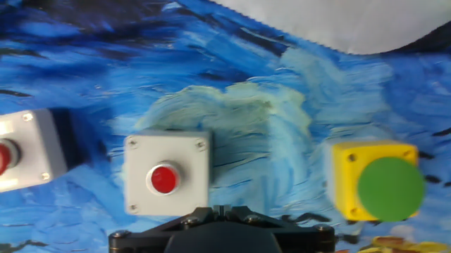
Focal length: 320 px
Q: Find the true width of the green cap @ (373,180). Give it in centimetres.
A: 5.9 cm
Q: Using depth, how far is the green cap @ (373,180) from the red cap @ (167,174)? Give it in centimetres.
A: 18.2 cm
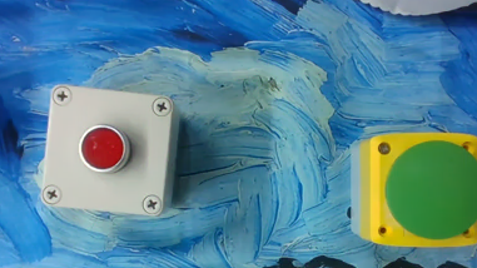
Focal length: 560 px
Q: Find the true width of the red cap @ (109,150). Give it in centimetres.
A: 2.7 cm
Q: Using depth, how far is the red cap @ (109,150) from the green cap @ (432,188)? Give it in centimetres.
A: 19.4 cm
